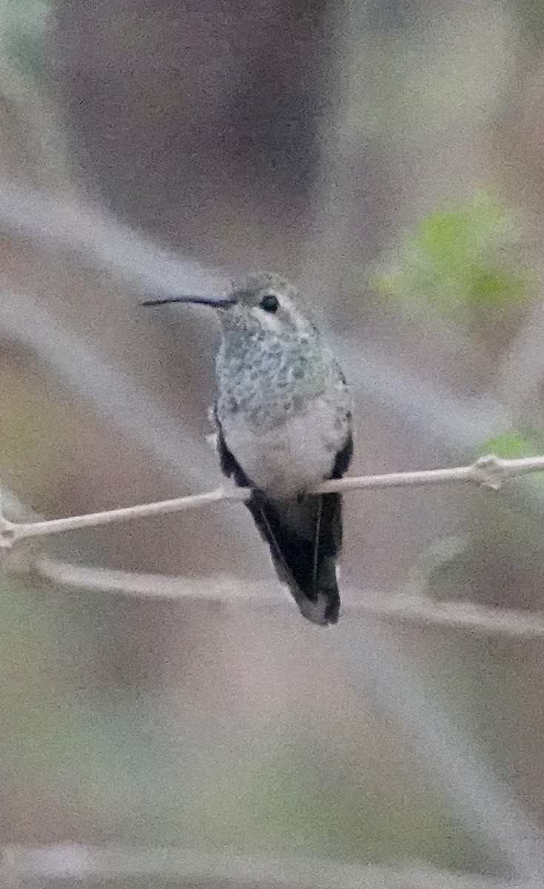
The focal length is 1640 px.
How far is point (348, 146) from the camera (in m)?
0.43
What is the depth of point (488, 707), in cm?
43.8
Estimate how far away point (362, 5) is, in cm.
42.6
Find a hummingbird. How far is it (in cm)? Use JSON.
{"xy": [283, 430], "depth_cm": 36.0}
